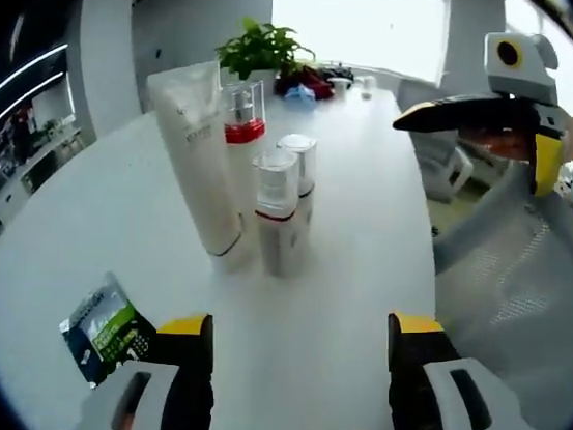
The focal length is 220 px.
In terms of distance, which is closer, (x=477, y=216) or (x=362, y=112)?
(x=477, y=216)

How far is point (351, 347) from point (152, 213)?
308 mm

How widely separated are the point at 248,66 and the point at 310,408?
3.055ft

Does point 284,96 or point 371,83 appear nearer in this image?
point 284,96

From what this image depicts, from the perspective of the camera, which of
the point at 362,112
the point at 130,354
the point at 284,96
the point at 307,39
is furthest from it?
the point at 307,39

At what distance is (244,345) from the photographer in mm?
159

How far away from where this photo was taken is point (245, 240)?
0.695ft

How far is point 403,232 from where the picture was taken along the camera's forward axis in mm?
257

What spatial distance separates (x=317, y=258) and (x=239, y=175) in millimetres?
118

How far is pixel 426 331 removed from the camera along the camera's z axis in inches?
2.95

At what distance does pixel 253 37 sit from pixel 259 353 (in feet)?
3.217

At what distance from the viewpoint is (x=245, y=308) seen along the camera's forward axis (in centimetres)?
18.6

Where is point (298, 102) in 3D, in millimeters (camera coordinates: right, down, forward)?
(42, -402, 707)

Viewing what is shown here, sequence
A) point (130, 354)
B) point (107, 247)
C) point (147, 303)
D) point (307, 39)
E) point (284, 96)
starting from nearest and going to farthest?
point (130, 354) < point (147, 303) < point (107, 247) < point (284, 96) < point (307, 39)

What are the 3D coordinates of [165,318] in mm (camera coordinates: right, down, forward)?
(-118, 98, 171)

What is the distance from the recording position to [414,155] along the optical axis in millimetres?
441

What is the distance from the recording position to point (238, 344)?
0.524ft

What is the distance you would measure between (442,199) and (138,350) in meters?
1.353

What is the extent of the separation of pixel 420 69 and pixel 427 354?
230.4 cm

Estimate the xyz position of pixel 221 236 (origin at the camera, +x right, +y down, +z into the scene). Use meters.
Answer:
(-0.056, 0.018, 0.182)

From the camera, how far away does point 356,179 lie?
34.9 centimetres

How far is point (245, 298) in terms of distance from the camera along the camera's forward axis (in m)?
0.193

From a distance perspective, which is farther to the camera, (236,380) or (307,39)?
(307,39)
